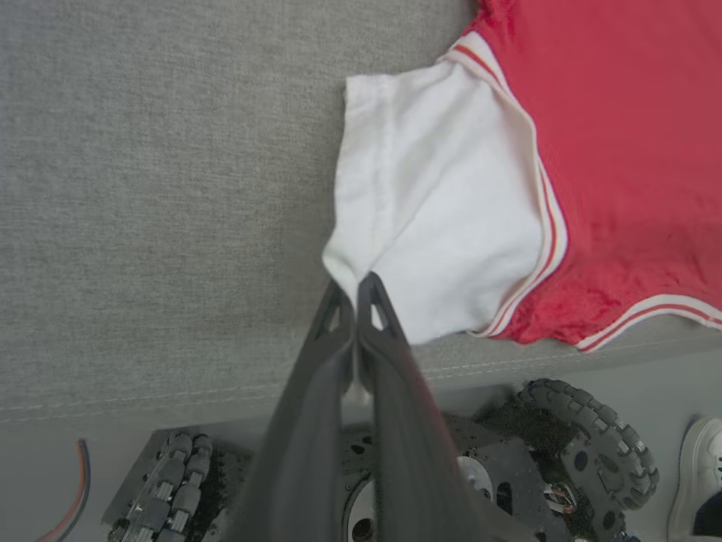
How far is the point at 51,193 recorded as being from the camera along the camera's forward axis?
0.391 ft

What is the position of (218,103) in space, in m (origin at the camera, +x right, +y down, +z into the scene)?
(-0.055, -0.065, 0.136)

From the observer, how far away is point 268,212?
0.485 ft

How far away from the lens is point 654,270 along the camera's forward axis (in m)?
0.237

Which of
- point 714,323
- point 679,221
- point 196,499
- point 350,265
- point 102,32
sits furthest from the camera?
point 196,499

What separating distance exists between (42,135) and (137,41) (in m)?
0.047

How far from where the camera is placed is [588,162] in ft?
0.688

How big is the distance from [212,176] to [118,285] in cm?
5.4

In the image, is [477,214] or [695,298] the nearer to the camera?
[477,214]

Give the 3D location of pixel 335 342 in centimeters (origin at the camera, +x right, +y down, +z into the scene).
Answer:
(-0.6, 1.5, 7.9)

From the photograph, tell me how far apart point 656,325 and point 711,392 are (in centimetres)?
85.8

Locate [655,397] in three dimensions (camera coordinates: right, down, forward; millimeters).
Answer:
(600, 259, 765)

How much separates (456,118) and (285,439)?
135 millimetres

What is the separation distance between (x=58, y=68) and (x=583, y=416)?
0.603 meters

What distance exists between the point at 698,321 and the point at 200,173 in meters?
0.329

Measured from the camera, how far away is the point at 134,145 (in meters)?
0.127

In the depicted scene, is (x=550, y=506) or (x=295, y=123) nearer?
(x=295, y=123)

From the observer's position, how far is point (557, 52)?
0.188m

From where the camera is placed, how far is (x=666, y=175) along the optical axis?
0.756 ft

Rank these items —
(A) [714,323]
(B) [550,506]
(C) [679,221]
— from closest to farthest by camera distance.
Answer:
1. (C) [679,221]
2. (A) [714,323]
3. (B) [550,506]

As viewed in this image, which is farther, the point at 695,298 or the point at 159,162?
the point at 695,298

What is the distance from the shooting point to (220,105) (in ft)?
0.447

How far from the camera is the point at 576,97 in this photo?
7.94 inches
